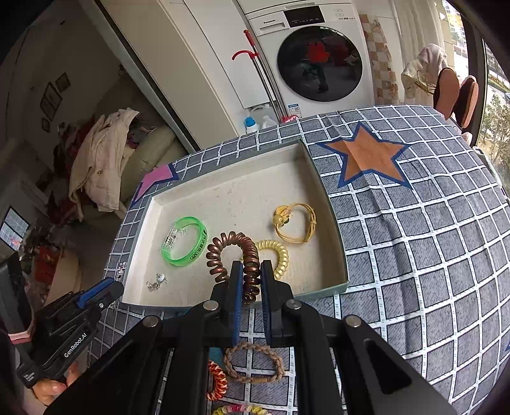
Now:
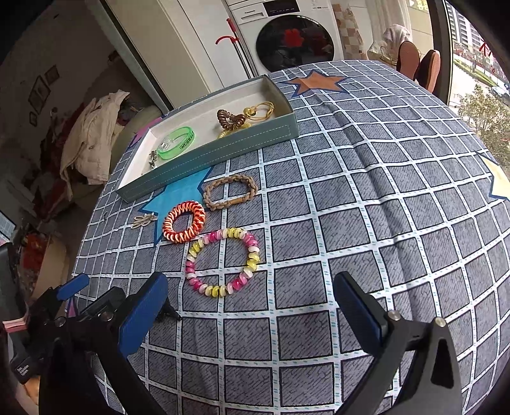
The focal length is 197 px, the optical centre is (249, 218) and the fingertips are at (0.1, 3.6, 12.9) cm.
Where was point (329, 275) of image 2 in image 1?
out of view
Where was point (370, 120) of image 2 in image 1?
[434, 261]
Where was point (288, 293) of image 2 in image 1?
out of view
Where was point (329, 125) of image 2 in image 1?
[385, 271]
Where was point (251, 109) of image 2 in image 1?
[283, 213]
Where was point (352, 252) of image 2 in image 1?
out of view
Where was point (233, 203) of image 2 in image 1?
[258, 380]
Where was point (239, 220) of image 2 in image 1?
[263, 398]
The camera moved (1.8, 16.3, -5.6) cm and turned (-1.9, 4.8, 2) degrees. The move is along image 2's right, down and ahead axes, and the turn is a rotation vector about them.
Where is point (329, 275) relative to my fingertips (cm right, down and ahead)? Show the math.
Match in image 1: out of view, so can't triangulate
Depth ≈ 13.3 cm
Right of the camera ≈ 5.9 cm
Down from the camera ≈ 4.2 cm
Offset = (right, down, depth) - fingertips = (5.9, 4.2, 13.3) - (0.1, 3.6, 12.9) = (5.8, 0.6, 0.4) cm
If I closed now, would that point be between the fingertips? no
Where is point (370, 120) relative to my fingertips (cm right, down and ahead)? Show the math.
Match in image 1: (434, 261)
Lens distortion: too large to triangulate
Depth ≈ 20.3 cm
Right of the camera ≈ 16.2 cm
Down from the camera ≈ -13.0 cm
Offset = (right, down, depth) - fingertips = (16.2, -13.0, 20.3) - (0.1, 3.6, 12.9) = (16.1, -16.6, 7.4) cm
If I closed now, would that point be between the fingertips? no
